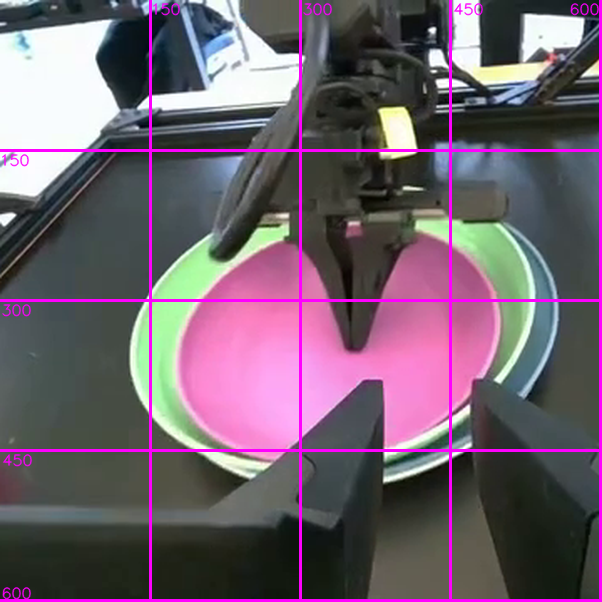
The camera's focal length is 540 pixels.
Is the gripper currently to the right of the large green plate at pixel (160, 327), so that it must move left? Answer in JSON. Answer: {"value": true}
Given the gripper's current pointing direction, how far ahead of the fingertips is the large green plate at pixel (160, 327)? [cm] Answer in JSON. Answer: {"value_cm": 21.5}
